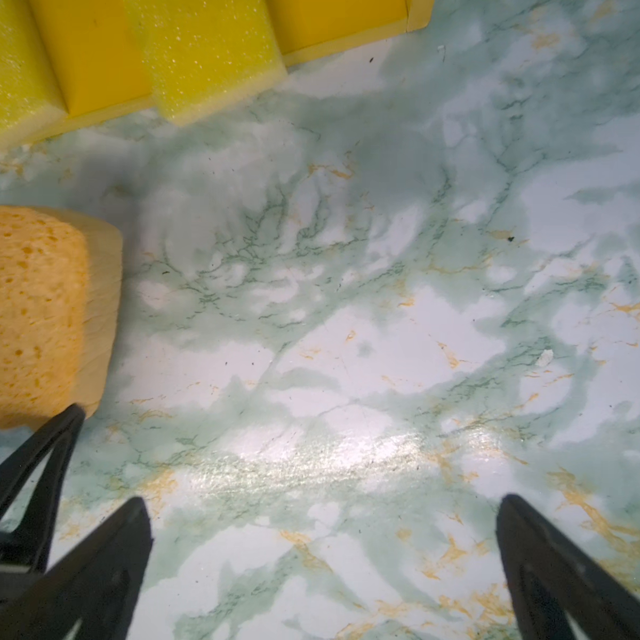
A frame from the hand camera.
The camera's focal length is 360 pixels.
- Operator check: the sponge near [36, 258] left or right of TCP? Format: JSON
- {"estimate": "left"}
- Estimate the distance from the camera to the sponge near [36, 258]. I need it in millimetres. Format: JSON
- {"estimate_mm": 182}
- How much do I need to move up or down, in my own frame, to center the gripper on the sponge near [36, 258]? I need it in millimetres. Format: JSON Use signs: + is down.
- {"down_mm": -30}
